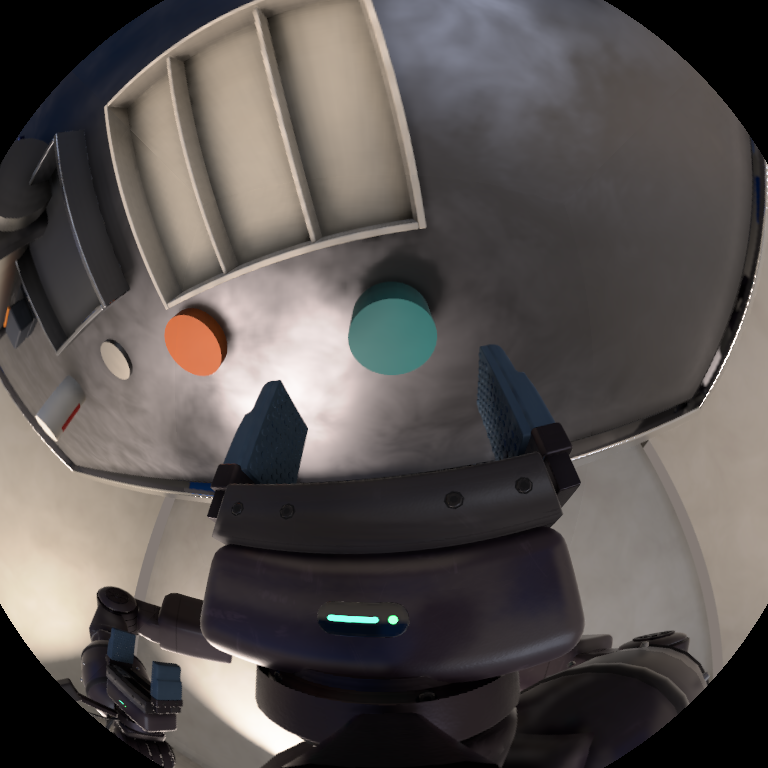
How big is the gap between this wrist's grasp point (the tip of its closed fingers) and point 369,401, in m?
0.104

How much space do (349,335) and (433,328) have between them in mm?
50

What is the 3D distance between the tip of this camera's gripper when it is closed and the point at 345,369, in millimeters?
86

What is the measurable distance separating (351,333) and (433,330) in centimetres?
4.9

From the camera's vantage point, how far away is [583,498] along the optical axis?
1370mm

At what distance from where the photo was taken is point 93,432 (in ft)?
0.956

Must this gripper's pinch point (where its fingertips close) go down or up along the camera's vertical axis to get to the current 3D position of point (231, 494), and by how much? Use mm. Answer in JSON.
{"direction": "down", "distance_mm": 30}

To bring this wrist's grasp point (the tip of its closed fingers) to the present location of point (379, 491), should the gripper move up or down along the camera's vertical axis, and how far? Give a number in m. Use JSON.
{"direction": "down", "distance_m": 0.023}

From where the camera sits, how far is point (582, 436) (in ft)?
0.938

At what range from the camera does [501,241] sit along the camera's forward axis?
144 mm

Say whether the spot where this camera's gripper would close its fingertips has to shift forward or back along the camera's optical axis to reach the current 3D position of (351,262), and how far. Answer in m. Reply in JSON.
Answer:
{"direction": "forward", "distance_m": 0.024}

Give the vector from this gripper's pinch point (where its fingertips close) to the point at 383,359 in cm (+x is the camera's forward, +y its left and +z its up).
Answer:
(3.7, 0.0, 2.0)

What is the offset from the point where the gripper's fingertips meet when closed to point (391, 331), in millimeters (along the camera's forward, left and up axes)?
(24, -5, 35)

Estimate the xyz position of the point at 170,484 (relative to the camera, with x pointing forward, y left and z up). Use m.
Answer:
(0.351, 0.388, -0.183)

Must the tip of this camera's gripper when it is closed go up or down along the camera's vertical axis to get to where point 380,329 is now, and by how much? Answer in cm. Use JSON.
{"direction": "up", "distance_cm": 3.6}

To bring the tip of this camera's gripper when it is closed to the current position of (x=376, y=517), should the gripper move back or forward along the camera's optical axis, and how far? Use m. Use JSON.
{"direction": "back", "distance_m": 0.073}

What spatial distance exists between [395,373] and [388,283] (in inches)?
2.32

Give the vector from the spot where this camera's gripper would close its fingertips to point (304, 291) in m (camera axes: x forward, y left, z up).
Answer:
(0.036, 0.053, 0.066)

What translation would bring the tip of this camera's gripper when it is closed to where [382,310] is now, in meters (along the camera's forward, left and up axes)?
(0.015, 0.000, 0.046)

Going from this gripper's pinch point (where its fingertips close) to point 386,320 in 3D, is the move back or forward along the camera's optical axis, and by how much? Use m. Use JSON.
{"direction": "forward", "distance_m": 0.019}
